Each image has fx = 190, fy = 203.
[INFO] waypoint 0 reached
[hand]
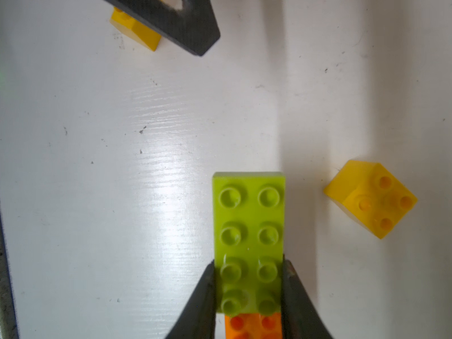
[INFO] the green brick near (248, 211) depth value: 7.9 centimeters
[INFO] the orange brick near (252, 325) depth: 8.8 centimeters
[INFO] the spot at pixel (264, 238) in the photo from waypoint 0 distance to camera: 8.0 centimeters
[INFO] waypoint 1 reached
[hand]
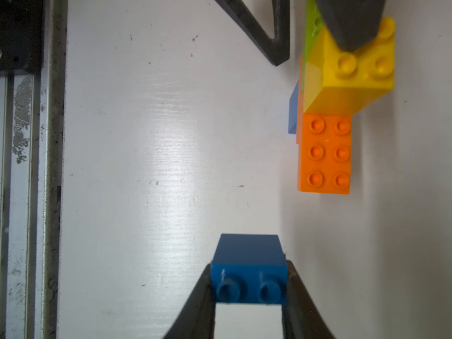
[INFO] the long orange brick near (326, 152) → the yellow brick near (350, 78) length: 4.6 centimeters
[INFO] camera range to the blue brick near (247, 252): 8.3 centimeters
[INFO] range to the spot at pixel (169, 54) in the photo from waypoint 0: 15.5 centimeters
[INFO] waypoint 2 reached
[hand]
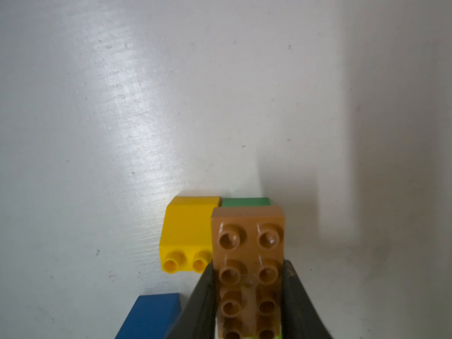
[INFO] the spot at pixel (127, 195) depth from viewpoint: 13.6 centimeters
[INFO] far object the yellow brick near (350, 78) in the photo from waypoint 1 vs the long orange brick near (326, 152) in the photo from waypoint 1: the long orange brick
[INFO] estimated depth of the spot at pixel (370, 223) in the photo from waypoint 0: 10.7 centimeters
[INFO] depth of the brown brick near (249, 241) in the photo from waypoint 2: 8.4 centimeters
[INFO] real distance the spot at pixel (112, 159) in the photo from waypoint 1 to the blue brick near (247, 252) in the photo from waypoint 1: 17.4 centimeters
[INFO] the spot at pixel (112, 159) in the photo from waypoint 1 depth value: 20.1 centimeters
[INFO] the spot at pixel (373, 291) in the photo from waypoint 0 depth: 15.1 centimeters
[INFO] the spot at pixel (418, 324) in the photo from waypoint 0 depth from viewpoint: 14.9 centimeters
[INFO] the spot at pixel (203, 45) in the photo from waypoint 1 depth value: 19.2 centimeters
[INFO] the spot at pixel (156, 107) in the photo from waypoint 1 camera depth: 19.6 centimeters
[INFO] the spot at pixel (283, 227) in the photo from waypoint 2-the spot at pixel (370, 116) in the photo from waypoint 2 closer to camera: the spot at pixel (283, 227) in the photo from waypoint 2
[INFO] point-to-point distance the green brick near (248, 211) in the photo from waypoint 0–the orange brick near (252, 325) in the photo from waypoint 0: 5.2 centimeters
